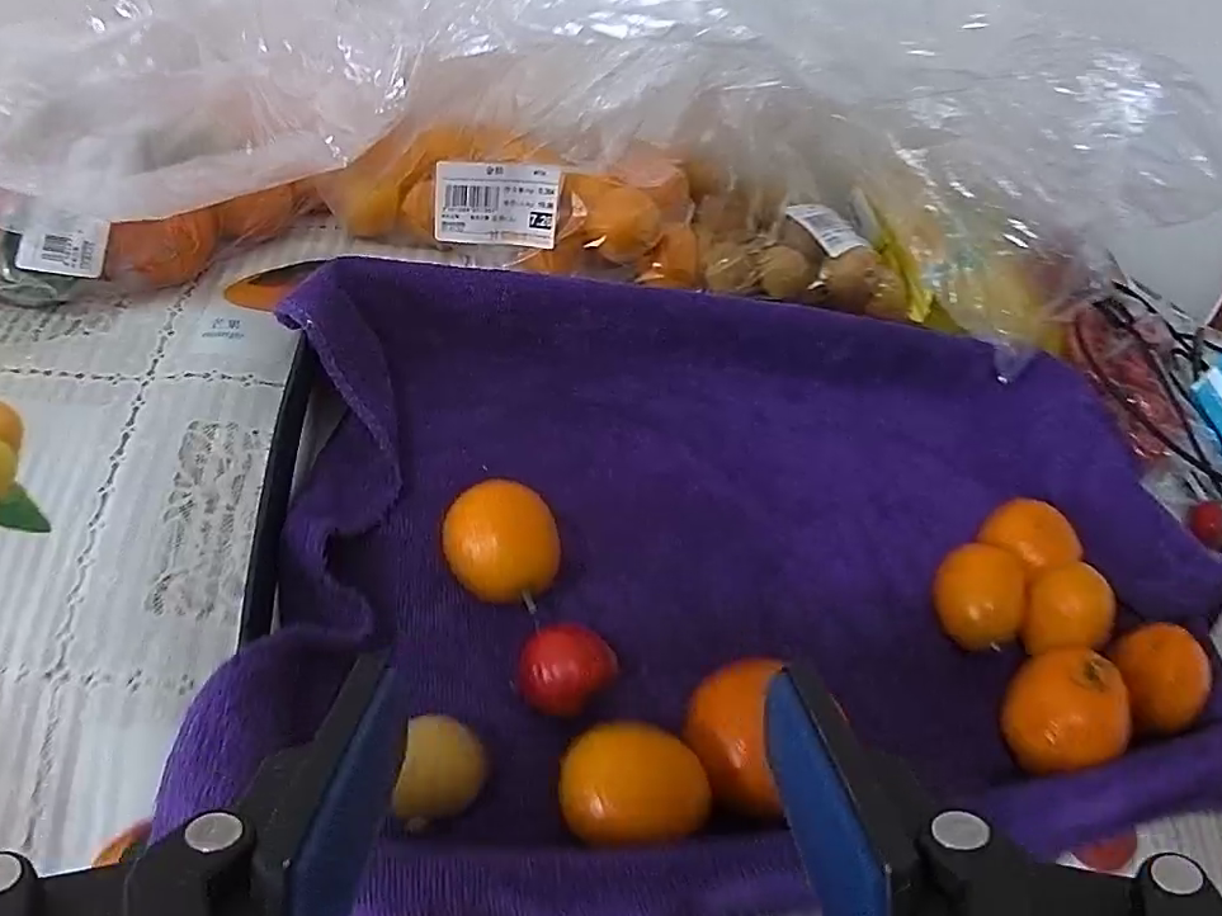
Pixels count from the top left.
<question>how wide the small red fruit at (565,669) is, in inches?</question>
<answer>1.0 in</answer>
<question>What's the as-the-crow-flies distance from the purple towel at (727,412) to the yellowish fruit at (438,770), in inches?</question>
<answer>7.2 in</answer>
